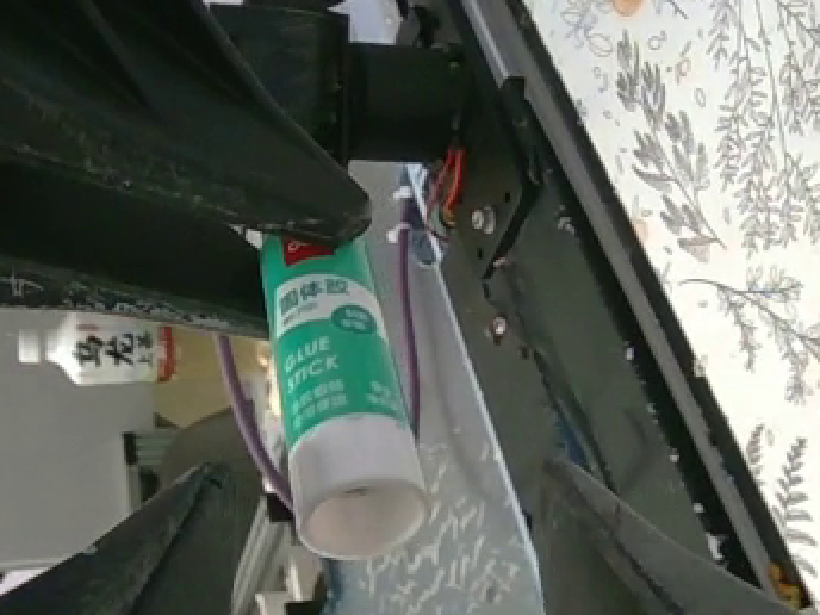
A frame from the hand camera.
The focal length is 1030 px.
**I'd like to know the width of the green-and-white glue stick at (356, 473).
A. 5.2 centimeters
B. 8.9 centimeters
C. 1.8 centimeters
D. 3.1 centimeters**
C

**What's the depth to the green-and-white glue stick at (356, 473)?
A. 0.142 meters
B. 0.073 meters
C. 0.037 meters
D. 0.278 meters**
A

